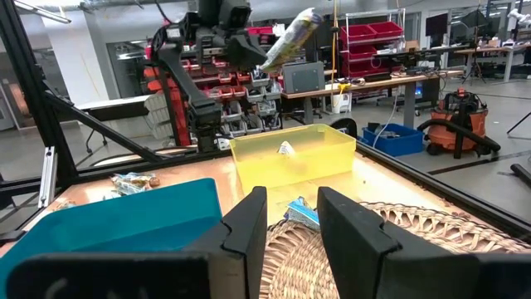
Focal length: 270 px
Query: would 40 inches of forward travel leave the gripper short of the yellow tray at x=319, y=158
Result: No
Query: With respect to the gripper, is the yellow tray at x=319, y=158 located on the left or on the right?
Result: right
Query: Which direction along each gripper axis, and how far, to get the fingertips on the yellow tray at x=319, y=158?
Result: 3.7 inches right, 5.7 inches down, 15.9 inches forward
